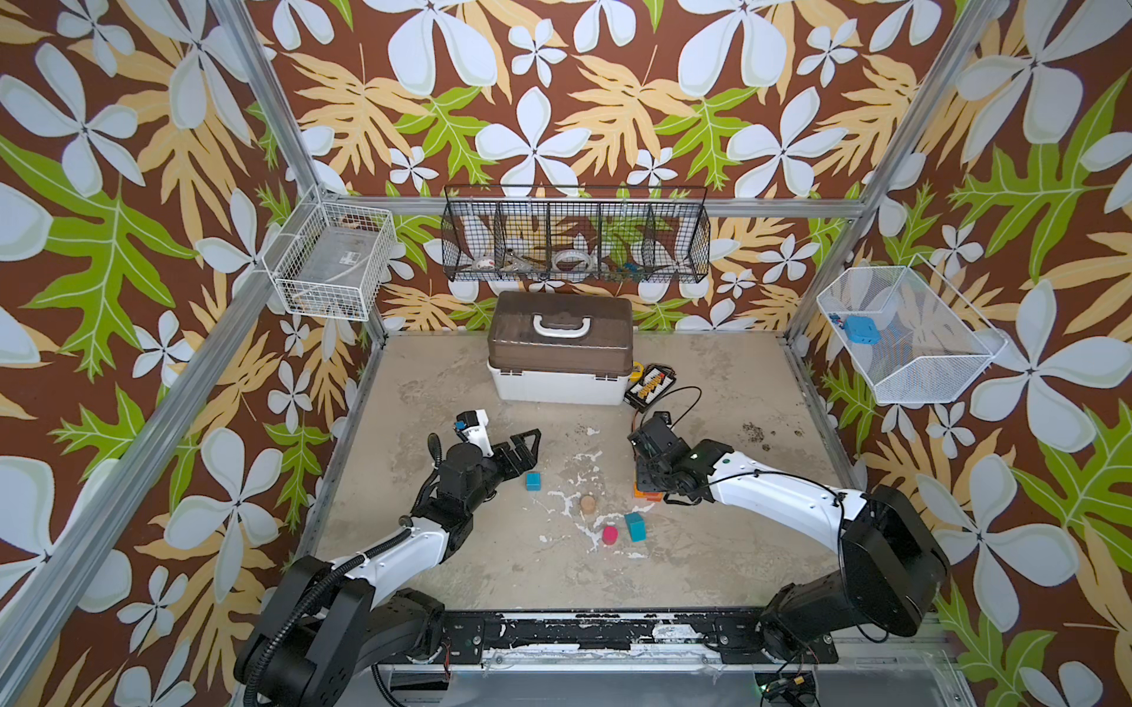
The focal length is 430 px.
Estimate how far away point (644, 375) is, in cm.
110.9
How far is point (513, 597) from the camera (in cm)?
80.7
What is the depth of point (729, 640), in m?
0.755
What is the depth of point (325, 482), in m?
0.993
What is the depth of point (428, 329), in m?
1.266
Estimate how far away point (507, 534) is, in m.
0.876
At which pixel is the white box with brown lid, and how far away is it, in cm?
(542, 347), 91.3 cm
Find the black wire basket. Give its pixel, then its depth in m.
(502, 238), 0.996 m
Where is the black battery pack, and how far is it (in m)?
(657, 379), 1.101 m
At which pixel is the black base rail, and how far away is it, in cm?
(687, 637), 76.8 cm
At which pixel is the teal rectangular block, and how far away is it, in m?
(636, 525), 0.875 m
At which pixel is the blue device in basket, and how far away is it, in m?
(860, 329), 0.872 m
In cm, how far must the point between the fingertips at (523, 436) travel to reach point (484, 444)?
10.7
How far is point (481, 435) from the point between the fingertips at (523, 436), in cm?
10.8
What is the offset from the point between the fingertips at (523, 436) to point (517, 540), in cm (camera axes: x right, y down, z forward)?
-1.2, 21.0, 0.9
